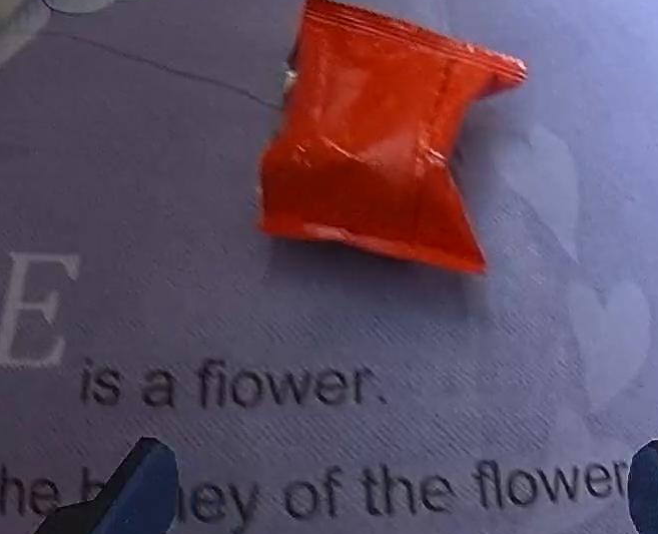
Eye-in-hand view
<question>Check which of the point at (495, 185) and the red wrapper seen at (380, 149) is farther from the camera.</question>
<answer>The farther one is the point at (495, 185).</answer>
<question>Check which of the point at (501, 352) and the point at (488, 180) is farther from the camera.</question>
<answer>The farther one is the point at (488, 180).</answer>
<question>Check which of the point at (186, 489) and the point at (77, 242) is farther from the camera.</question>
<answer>The farther one is the point at (77, 242).</answer>
